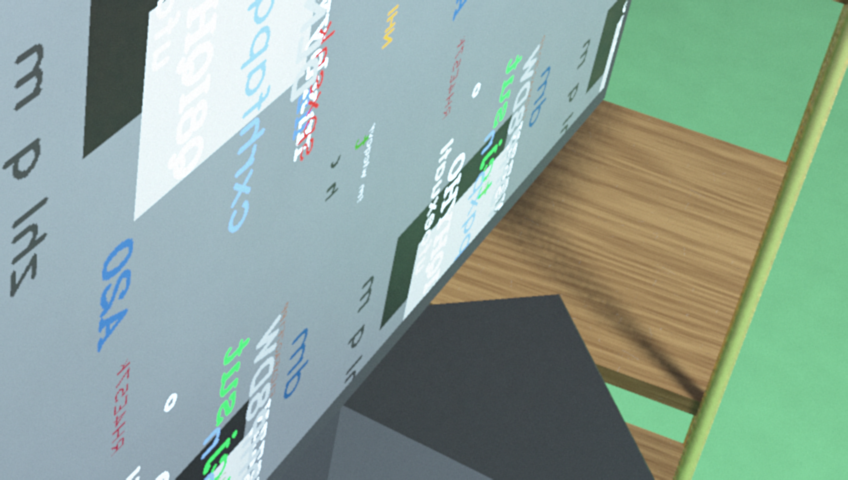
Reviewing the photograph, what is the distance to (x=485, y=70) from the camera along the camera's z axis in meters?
0.617

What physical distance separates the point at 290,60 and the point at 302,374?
0.149 metres

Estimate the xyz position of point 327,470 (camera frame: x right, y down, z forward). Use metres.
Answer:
(-0.038, 0.090, 0.685)

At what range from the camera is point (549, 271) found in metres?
1.221

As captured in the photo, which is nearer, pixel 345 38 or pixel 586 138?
pixel 345 38

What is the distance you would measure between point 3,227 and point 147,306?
0.280 feet

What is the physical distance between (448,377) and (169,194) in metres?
0.419

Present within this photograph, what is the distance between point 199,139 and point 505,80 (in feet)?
0.793

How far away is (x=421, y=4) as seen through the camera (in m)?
0.526

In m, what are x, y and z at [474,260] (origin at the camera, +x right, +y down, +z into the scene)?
(0.035, 0.014, 1.217)

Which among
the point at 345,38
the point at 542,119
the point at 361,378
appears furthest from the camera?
the point at 542,119

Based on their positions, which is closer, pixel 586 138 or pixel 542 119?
pixel 542 119

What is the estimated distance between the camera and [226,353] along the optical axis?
49.9cm

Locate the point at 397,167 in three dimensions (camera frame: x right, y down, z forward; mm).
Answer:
(-9, -24, 572)

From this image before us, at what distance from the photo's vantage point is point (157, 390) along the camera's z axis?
1.522 feet

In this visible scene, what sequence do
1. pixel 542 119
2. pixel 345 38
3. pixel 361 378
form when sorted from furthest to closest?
pixel 542 119, pixel 361 378, pixel 345 38

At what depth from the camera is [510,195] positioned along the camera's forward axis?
725 millimetres

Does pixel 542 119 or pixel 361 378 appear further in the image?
pixel 542 119

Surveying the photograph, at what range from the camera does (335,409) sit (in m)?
0.625

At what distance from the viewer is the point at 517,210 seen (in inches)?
49.97

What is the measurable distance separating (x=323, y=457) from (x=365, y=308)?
92mm

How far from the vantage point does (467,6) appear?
0.568 m

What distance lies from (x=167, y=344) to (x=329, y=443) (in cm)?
22.3
